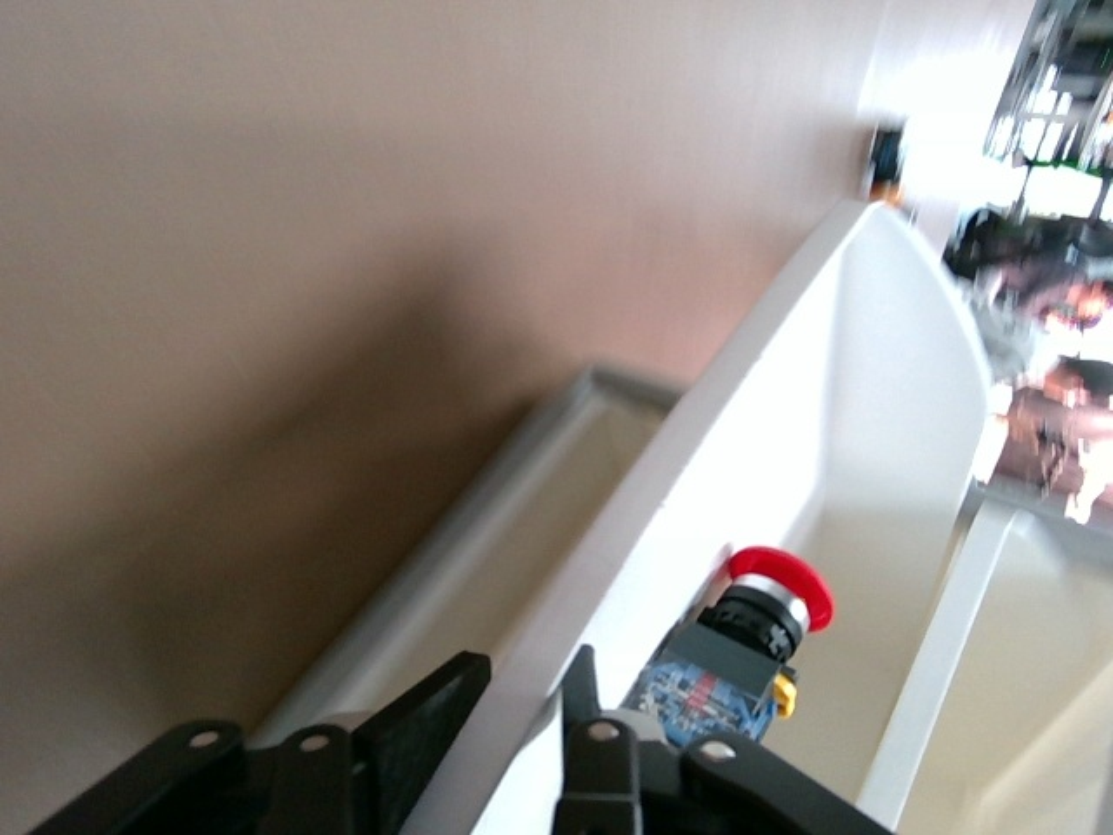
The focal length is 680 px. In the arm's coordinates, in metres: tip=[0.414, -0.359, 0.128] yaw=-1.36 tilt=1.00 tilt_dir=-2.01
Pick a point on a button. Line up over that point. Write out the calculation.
Button: pixel (748, 635)
Going straight down, the gripper lands at: (231, 468)
Error right in the image ≈ 0.084 m
Error up in the image ≈ -0.049 m
Image right, in the arm's axes = (cos(yaw), sin(yaw)) = (cos(-1.36), sin(-1.36)) = (0.209, -0.978)
Image up, in the arm's axes = (-sin(yaw), cos(yaw)) = (0.978, 0.209)
Move = error right · image right + error up · image up = 0.084 · (0.209, -0.978) + (-0.049) · (0.978, 0.209) = (-0.030, -0.092) m
New position = tip + move = (0.414, -0.359) + (-0.030, -0.092) = (0.384, -0.451) m
Length of the move = √((-0.030)² + (-0.092)²) = 0.097 m
Lined up before moving (within 0.02 m)? 0.097 ≥ 0.02, so no
